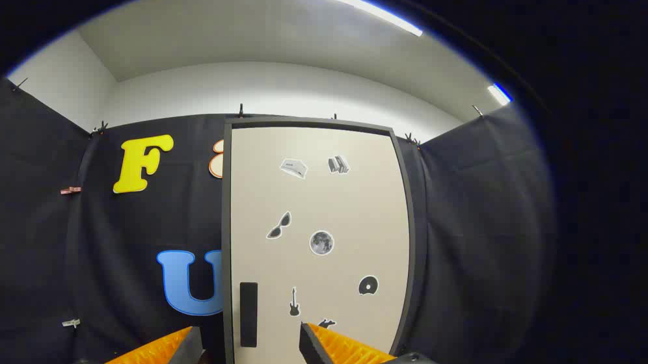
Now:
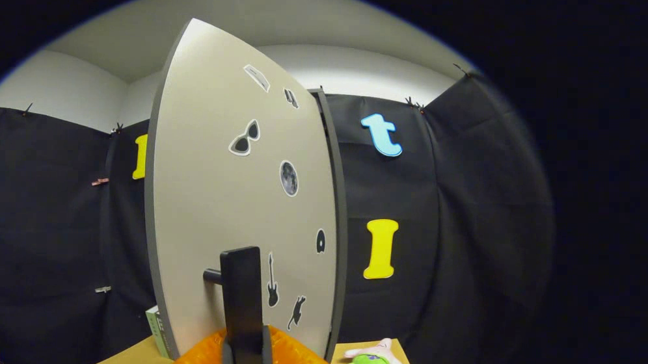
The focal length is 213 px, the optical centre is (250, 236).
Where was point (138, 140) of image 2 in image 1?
[124, 145]
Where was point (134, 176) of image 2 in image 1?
[115, 189]
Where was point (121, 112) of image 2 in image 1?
[105, 110]
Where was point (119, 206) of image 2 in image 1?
[95, 219]
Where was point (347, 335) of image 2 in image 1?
hidden
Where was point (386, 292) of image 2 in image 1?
hidden
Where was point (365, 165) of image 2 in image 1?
hidden
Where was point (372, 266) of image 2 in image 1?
hidden
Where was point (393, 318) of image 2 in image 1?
hidden
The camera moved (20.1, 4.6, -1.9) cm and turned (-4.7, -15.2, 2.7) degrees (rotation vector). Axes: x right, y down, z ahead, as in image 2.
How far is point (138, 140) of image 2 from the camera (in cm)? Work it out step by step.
In image 1: (124, 145)
Lens distortion: too large to triangulate
Depth by eye ≈ 92.5 cm
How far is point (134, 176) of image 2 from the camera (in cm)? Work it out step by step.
In image 1: (115, 189)
Lens distortion: too large to triangulate
Depth by eye ≈ 93.8 cm
